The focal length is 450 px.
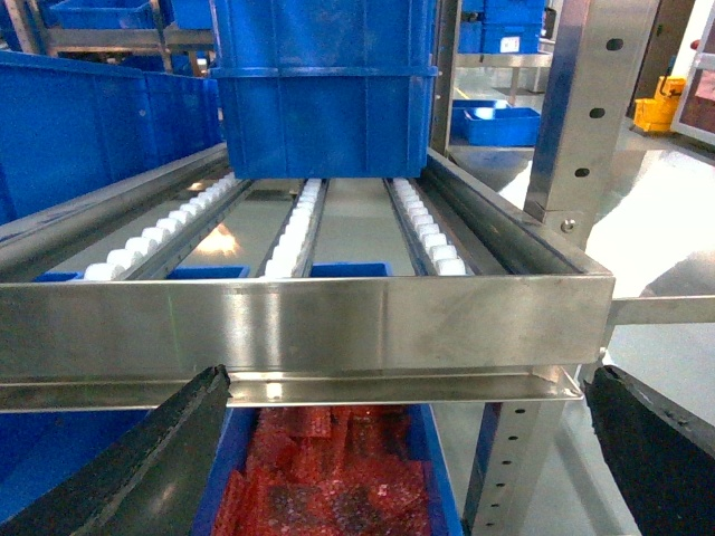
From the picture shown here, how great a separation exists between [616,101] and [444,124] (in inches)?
26.01

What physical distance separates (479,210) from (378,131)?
257 mm

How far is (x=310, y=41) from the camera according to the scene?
25.91 inches

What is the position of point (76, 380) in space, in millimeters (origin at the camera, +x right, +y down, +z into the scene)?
(-203, 72, 314)

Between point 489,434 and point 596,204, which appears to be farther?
point 489,434

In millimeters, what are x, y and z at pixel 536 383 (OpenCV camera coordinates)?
(129, 80, 339)

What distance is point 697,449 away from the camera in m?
0.074

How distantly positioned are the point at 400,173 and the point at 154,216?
0.378m

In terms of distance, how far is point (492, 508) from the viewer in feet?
2.092

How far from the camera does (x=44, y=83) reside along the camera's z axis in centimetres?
48.6

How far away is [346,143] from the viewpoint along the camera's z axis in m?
0.716

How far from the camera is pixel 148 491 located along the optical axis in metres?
0.070

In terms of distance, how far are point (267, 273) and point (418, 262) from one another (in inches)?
6.20

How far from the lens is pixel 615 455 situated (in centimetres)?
9.2

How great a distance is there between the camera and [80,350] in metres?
0.295

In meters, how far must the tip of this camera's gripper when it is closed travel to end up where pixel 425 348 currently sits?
0.204

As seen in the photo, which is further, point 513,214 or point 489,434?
point 489,434

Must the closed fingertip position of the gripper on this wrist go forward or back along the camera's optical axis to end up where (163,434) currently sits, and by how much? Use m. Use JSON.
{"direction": "back", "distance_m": 0.026}

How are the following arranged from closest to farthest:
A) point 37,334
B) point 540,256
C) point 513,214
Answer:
point 37,334, point 540,256, point 513,214

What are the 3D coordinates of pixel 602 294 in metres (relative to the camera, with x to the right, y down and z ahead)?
(0.151, 0.011, 0.287)

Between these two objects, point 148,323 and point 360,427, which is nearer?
point 148,323

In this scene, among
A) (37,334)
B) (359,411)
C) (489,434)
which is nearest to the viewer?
(37,334)

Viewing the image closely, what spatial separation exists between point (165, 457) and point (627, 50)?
397mm

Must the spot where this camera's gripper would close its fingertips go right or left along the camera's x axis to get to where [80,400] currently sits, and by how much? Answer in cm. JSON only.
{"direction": "left", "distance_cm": 21.1}

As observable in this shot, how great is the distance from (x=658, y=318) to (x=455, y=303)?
14.08 inches

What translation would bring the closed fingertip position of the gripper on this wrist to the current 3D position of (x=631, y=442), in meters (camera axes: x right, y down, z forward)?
(0.042, 0.009, -0.015)

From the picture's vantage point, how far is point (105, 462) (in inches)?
2.70
